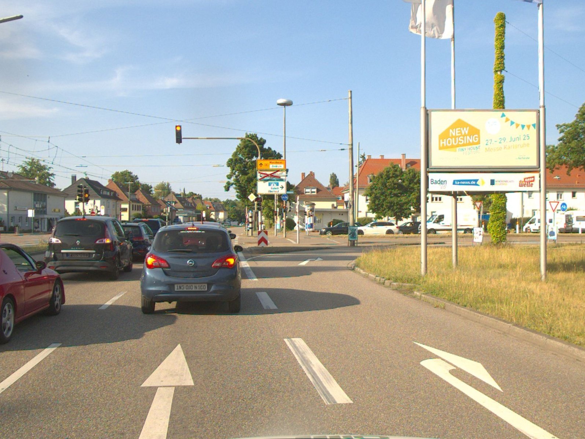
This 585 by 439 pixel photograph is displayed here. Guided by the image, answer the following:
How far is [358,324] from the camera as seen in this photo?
928 centimetres

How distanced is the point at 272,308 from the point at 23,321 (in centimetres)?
421

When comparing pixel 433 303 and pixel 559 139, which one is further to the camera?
pixel 559 139

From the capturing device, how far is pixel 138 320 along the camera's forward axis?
373 inches

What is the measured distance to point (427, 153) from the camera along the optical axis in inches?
631

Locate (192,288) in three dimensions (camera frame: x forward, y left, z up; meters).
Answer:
(9.86, 1.66, -1.10)

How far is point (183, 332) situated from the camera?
8385mm

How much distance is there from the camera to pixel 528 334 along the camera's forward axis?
27.4 ft

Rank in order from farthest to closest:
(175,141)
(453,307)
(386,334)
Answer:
(175,141), (453,307), (386,334)

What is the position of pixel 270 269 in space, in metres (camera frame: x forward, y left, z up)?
(19.80, 0.73, -1.59)

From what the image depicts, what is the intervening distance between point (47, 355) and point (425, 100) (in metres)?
11.7

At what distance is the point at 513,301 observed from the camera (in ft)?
35.8

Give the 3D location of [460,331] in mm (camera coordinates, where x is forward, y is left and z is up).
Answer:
(8836, -2536, -1608)

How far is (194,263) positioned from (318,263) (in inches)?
558

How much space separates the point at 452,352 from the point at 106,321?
5284mm

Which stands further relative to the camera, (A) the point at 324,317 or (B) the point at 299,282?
(B) the point at 299,282

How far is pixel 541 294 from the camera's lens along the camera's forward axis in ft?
41.0

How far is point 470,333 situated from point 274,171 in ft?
103

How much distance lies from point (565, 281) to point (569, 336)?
7.22m

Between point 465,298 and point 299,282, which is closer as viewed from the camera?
point 465,298

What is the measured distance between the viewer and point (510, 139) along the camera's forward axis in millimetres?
15533

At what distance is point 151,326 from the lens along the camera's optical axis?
29.6 ft

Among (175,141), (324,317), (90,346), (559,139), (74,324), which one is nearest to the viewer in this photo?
(90,346)
